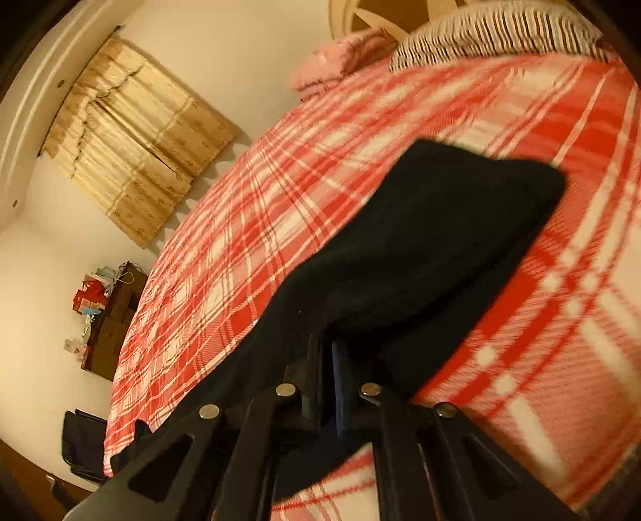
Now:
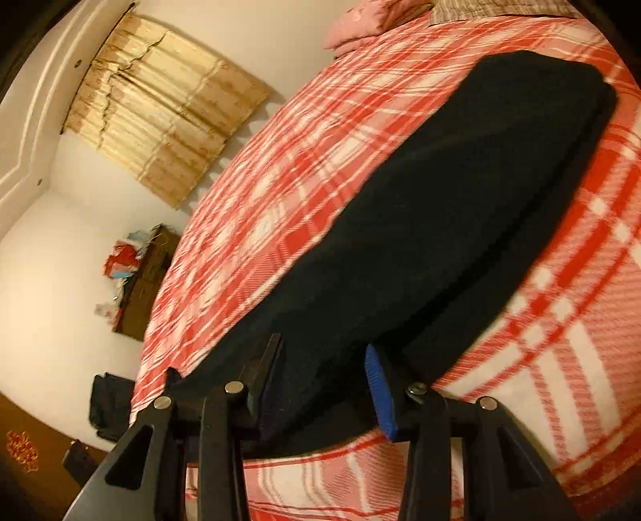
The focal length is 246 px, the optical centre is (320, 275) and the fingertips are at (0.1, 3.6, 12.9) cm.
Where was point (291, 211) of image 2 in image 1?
[238, 286]
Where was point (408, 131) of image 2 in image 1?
[339, 220]
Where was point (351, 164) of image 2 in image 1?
[290, 246]
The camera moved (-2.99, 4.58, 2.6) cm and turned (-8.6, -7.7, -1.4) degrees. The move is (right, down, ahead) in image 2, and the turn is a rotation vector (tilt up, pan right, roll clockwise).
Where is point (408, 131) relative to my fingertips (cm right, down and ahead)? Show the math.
Match in image 1: (339, 220)
Lens distortion: too large to triangulate
Depth ~ 19.5 cm
Right of the camera ~ 8.4 cm
Down from the camera ~ -13.8 cm
From the fingertips = (right, down, depth) - fingertips = (8.4, -13.8, 19.5) - (0.1, 3.6, 12.9) = (8.3, -17.4, 6.6) cm
Between the fingers? no
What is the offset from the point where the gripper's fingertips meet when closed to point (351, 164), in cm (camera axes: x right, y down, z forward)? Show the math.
Match in image 1: (290, 246)
Lens distortion: too large to triangulate
Depth ~ 25.3 cm
Right of the camera ~ 3.4 cm
Down from the camera ~ -12.3 cm
From the fingertips = (right, down, depth) - fingertips = (3.4, -12.3, 25.3) - (0.1, 3.6, 12.9) = (3.3, -15.9, 12.4) cm
Between the fingers? no
